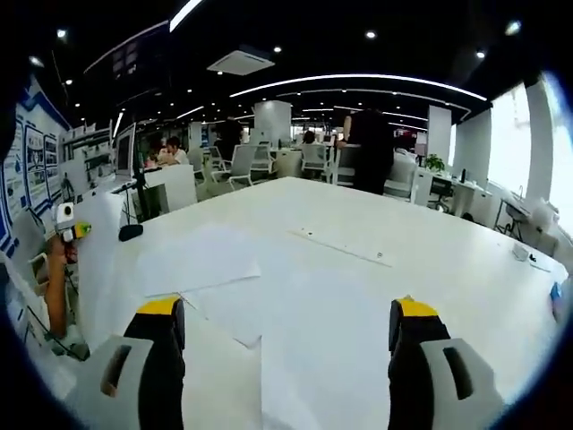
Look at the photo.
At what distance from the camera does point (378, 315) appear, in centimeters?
25.4 cm
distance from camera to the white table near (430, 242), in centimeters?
46.0 cm
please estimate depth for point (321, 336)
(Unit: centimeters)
23.0 cm
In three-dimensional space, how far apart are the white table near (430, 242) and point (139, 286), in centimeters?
77.6 cm
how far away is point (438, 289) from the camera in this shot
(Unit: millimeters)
282 mm
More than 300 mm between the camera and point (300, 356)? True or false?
false
